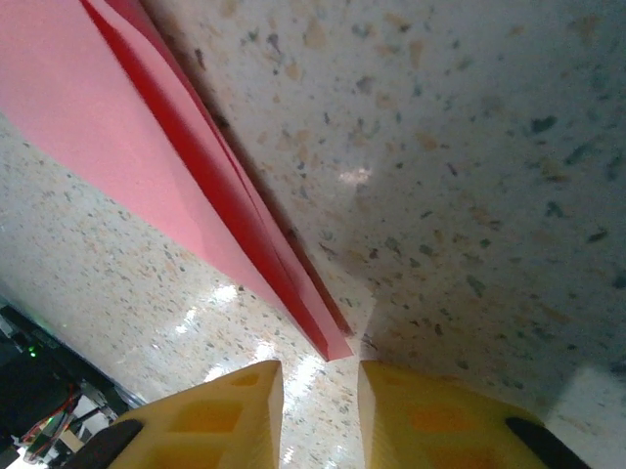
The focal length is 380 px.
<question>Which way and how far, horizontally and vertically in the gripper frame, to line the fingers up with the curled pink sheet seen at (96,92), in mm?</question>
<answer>left 54 mm, up 63 mm</answer>
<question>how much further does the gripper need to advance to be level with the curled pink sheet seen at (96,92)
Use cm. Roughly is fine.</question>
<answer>3 cm</answer>
